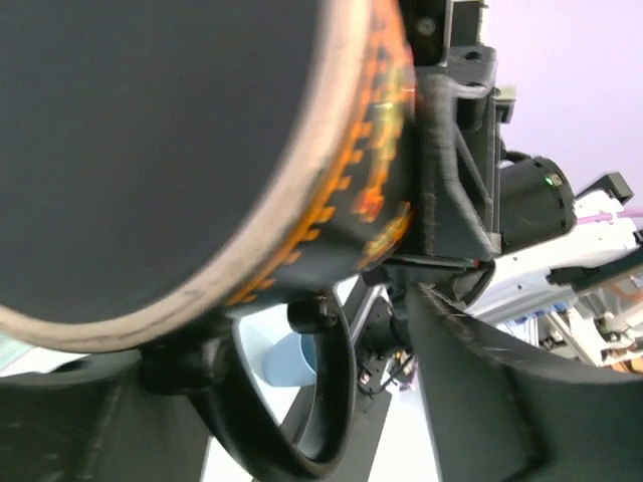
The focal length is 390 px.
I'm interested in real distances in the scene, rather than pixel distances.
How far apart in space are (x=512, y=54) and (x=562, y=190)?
561 mm

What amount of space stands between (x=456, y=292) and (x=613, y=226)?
7.39 inches

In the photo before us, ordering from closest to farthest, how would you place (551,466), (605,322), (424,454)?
(551,466) < (424,454) < (605,322)

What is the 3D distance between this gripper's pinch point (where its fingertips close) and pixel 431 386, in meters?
0.07

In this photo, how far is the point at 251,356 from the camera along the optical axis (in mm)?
528

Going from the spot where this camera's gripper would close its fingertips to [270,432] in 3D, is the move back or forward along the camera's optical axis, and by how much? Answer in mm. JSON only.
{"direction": "back", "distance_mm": 58}

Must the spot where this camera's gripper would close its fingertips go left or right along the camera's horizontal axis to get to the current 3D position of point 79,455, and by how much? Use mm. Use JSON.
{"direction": "left", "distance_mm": 31}

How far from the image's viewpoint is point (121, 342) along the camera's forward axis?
0.07 metres

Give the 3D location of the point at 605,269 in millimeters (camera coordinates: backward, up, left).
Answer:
(-400, -33, -292)

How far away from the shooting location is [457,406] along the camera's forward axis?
6.7 cm

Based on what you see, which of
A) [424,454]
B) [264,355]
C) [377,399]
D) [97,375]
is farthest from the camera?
[377,399]

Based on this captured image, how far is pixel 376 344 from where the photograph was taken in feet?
2.21

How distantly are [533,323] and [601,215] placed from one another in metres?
0.98

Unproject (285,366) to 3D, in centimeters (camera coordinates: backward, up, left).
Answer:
(-49.0, -15.9, 4.4)

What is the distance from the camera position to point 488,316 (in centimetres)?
84.8

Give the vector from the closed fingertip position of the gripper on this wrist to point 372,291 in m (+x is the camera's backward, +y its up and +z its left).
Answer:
(-0.622, -0.086, -0.101)

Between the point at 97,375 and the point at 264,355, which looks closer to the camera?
the point at 97,375

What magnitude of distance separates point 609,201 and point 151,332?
411mm

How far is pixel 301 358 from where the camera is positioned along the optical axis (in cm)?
46.0

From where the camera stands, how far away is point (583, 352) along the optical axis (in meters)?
1.28

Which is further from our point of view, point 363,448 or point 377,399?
point 377,399

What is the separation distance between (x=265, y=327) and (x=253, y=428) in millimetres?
489

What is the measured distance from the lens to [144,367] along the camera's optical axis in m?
0.07

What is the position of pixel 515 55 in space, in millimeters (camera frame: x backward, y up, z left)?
(-673, 313, -335)

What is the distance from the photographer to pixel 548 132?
710 millimetres

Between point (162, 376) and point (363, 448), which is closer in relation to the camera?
point (162, 376)

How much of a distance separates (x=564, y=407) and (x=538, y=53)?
0.78 m
